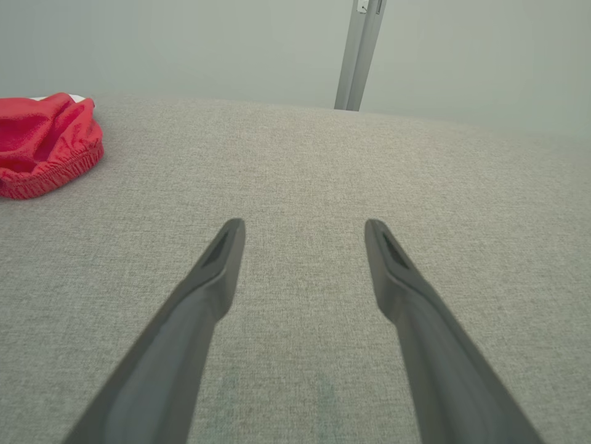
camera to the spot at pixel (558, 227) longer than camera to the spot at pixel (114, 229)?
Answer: Yes
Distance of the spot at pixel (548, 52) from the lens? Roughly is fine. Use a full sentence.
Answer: The distance from the camera to the spot at pixel (548, 52) is 67 centimetres.
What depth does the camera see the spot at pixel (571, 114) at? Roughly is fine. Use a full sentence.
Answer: Judging by eye, the spot at pixel (571, 114) is 76 centimetres from the camera.
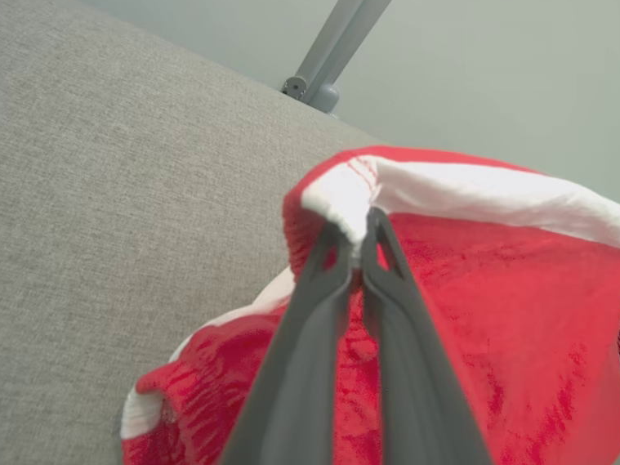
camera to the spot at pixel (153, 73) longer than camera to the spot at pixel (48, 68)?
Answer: Yes
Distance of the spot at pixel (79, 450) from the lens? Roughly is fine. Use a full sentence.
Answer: The distance from the camera to the spot at pixel (79, 450) is 15 centimetres.
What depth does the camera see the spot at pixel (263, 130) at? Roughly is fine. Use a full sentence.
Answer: Judging by eye, the spot at pixel (263, 130) is 29 centimetres from the camera.
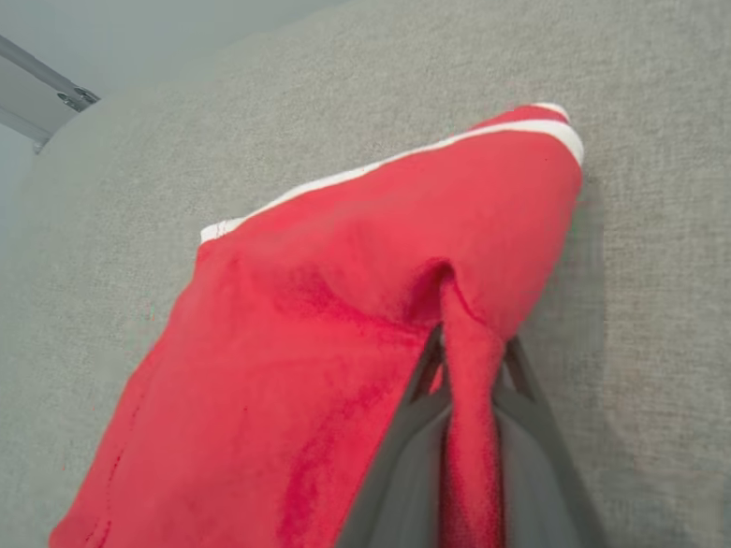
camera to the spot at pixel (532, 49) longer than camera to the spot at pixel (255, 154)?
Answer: No
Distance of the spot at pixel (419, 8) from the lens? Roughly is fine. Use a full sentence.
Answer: The distance from the camera to the spot at pixel (419, 8) is 24 centimetres.
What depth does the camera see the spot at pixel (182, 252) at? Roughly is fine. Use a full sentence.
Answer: Judging by eye, the spot at pixel (182, 252) is 27 centimetres from the camera.
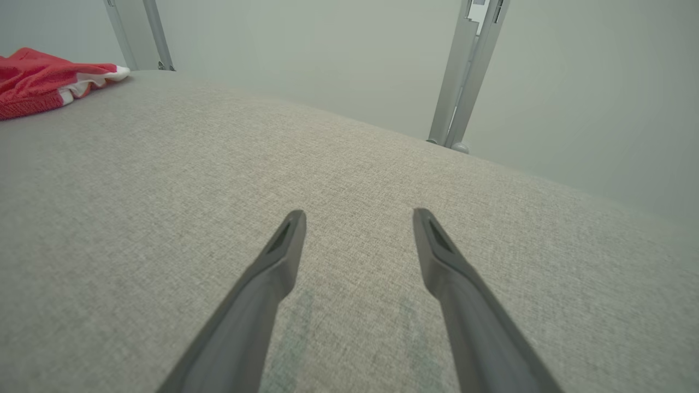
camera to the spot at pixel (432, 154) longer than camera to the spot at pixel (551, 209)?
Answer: Yes
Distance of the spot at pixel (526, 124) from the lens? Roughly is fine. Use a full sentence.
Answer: The distance from the camera to the spot at pixel (526, 124) is 47 centimetres.
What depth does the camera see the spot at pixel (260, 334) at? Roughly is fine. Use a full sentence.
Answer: Judging by eye, the spot at pixel (260, 334) is 7 centimetres from the camera.
